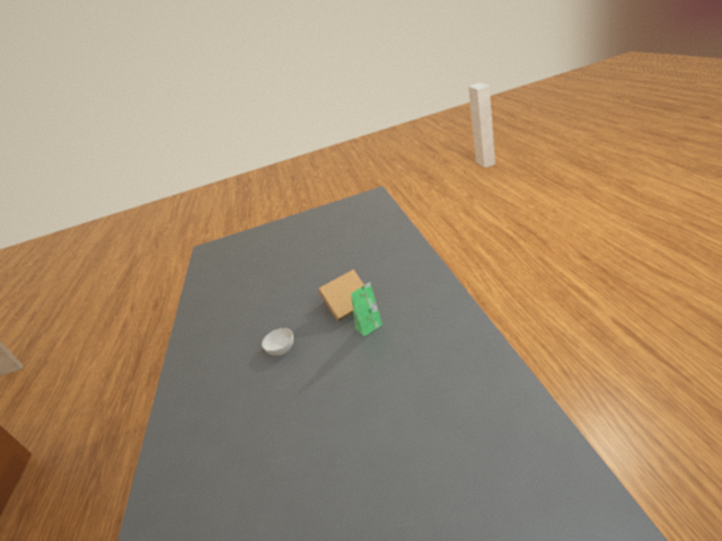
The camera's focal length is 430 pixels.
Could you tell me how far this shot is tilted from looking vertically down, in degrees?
58
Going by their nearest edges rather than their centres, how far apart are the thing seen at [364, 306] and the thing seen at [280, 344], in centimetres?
15.9
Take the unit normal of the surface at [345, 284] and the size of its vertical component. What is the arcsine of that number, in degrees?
53
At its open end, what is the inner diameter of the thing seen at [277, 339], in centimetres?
7.7
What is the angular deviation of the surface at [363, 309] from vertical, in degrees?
0
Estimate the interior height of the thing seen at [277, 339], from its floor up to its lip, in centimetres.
2.4
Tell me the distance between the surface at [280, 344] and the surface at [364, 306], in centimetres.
25.2
